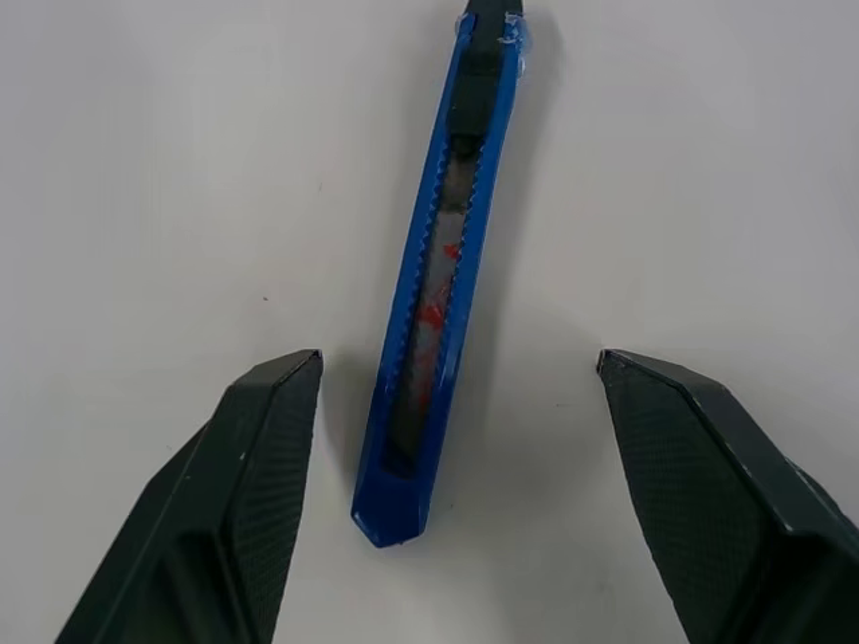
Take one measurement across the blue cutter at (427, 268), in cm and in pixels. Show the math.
Actual size ≈ 1.5 cm
Edges: (401, 263), (476, 279)
Size in pixels = √((476 − 401)² + (279 − 263)²) = 77 px
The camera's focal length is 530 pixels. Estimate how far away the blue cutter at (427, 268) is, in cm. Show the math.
Depth = focal length × actual size / size in pixels = 530 × 1.5 / 77 = 10.3 cm
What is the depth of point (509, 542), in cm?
9.9
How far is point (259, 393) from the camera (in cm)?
7.6
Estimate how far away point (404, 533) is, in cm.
9.4
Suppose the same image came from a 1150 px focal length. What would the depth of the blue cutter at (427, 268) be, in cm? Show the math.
Depth = focal length × actual size / size in pixels = 1150 × 1.5 / 77 = 22.4 cm
